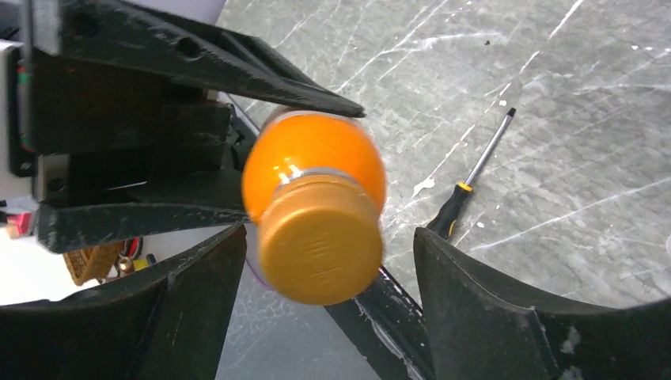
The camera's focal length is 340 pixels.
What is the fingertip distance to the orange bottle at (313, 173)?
About 38 mm

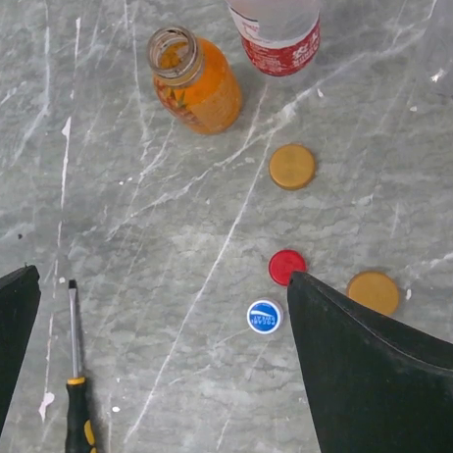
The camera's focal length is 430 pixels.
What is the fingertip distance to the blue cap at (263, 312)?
About 240 mm

